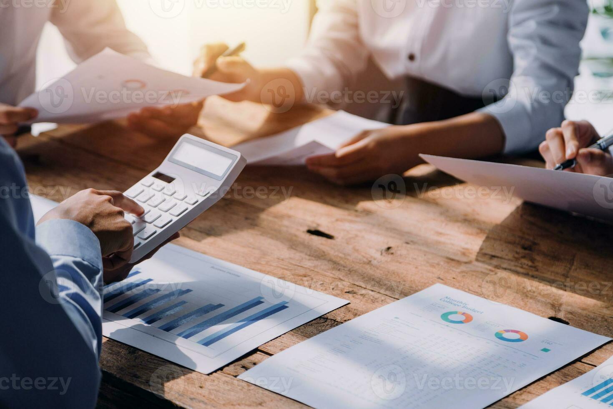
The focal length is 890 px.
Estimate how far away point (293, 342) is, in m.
0.83
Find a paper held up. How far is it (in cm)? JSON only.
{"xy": [116, 91], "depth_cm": 122.1}
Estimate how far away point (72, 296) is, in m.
0.75
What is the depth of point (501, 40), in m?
1.51
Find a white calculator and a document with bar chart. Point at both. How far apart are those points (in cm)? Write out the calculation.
White calculator: at (181, 190), depth ≈ 95.7 cm
Document with bar chart: at (205, 308), depth ≈ 87.3 cm
Difference in the image plane ≈ 12.2 cm
Depth difference = 95.7 - 87.3 = 8.4 cm
Total distance = √(difference in the image plane² + depth difference²) = √(12.2² + 8.4²) = 14.8 cm
